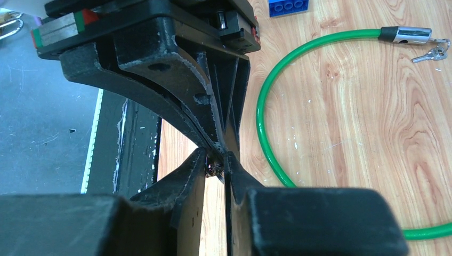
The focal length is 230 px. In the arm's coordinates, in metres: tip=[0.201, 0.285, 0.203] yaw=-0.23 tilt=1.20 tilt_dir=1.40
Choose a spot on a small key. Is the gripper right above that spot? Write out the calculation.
Small key: pixel (437, 54)
Going straight down, the gripper lands at: (214, 154)
Offset right in the picture ≈ 0.278 m
Offset up in the picture ≈ 0.164 m
Picture right, in the arm's axes = (cos(yaw), sin(yaw)) = (cos(-0.23), sin(-0.23)) = (0.974, -0.228)
Picture up, in the arm's axes = (-sin(yaw), cos(yaw)) = (0.228, 0.974)
Move = offset right × picture right + offset up × picture up = 0.278 × (0.974, -0.228) + 0.164 × (0.228, 0.974) = (0.308, 0.096) m
Target = tip + move = (0.201, 0.285) + (0.308, 0.096) = (0.509, 0.381) m
Length of the move = √(0.308² + 0.096²) = 0.323 m
Lined up (within 0.02 m)? 0.323 ≥ 0.02, so no
